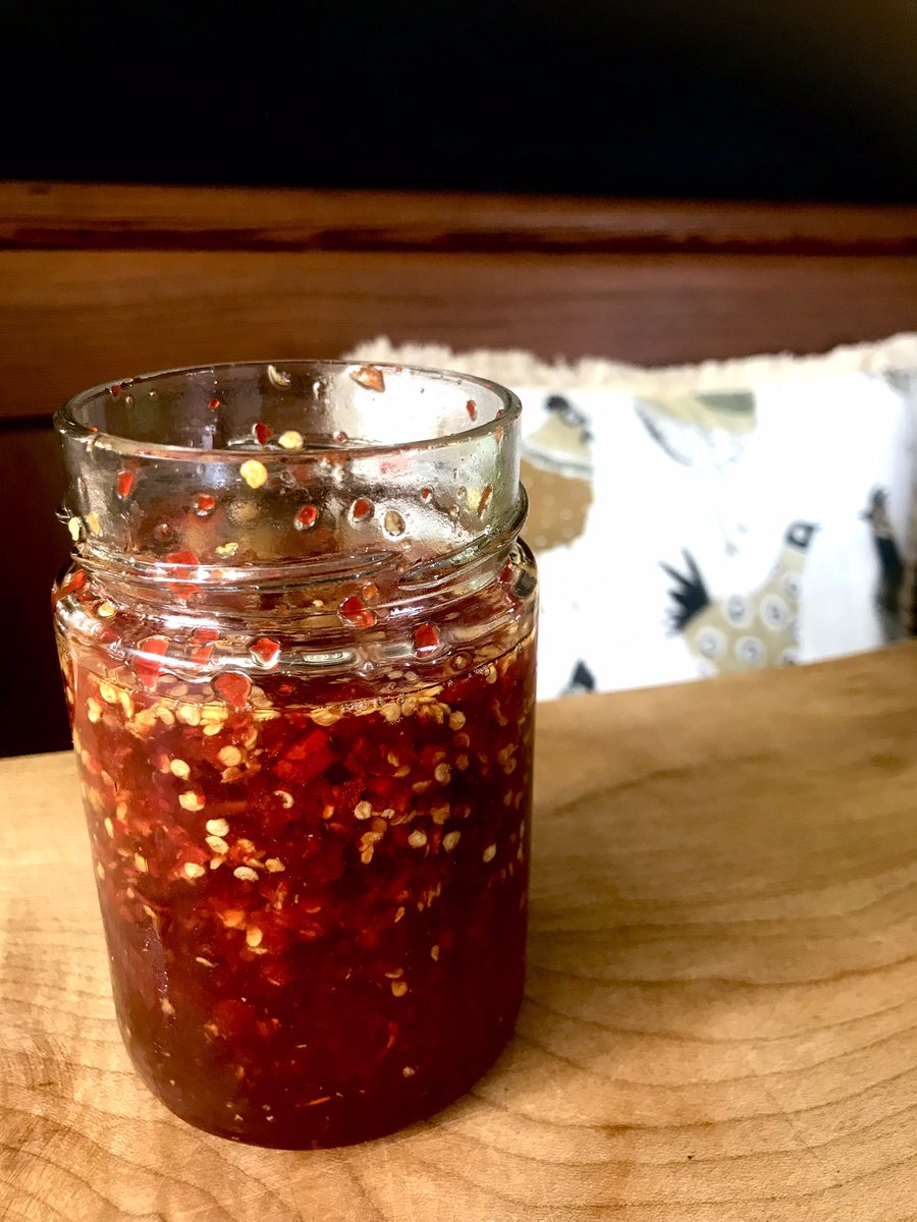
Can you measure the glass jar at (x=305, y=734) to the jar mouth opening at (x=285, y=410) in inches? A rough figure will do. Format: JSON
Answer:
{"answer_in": 3}
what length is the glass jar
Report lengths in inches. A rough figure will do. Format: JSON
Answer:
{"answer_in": 4}
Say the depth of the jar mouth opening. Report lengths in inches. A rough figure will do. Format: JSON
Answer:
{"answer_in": 10}
